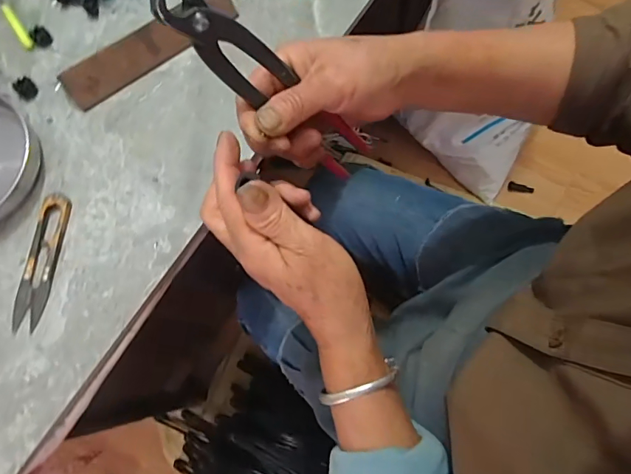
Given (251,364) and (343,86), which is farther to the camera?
(251,364)

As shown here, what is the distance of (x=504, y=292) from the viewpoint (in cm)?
42.4

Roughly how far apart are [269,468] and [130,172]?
2.239ft

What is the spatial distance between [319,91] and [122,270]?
228 millimetres

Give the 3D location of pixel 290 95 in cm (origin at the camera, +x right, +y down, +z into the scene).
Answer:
(-1.6, -9.1, 28.0)

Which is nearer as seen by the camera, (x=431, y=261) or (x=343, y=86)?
(x=343, y=86)

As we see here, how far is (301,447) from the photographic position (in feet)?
2.923

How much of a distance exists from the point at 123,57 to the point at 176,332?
775 millimetres

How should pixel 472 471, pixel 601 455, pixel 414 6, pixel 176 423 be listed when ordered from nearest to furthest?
pixel 601 455, pixel 472 471, pixel 414 6, pixel 176 423

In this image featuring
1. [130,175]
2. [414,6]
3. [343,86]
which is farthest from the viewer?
[414,6]

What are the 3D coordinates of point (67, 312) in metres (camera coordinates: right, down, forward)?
(-0.207, 0.063, 0.362)

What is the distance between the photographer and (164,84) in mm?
422

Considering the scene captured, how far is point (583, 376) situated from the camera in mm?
242

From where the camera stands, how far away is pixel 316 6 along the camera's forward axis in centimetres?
44.9

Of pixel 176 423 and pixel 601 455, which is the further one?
pixel 176 423

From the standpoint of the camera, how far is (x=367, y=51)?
11.08 inches

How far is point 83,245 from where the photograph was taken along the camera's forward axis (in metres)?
0.380

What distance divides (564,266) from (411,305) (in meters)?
0.251

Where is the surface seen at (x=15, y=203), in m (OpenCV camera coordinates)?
(-0.273, -0.031, 0.393)

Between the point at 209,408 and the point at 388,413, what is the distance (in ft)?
2.879

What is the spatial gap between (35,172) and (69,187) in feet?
0.117

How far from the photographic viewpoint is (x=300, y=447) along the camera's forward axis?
0.889 m

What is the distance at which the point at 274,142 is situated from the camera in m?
0.287
